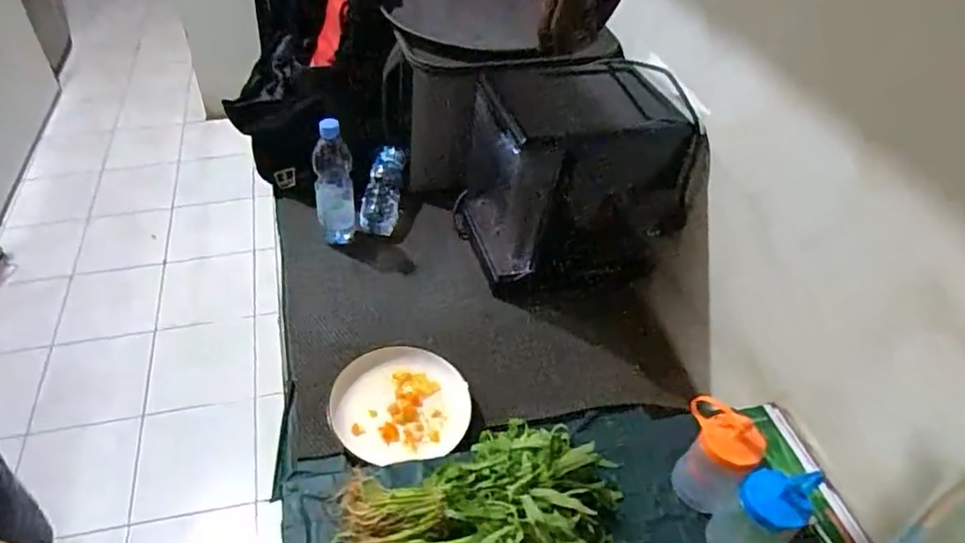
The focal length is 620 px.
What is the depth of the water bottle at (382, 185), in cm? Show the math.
Opposite edges: (394, 146), (374, 236)
Actual size ~ 17.5 cm
Size in pixels = sqrt((394 - 374)**2 + (236 - 146)**2) = 92 px
Depth = focal length * actual size / size in pixels = 620 * 17.5 / 92 = 117.9 cm
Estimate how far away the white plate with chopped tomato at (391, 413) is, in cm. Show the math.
Opposite edges: (327, 406), (472, 406)
Actual size ~ 20.5 cm
Size in pixels = 472 - 327 = 145 px
Depth = focal length * actual size / size in pixels = 620 * 20.5 / 145 = 87.7 cm
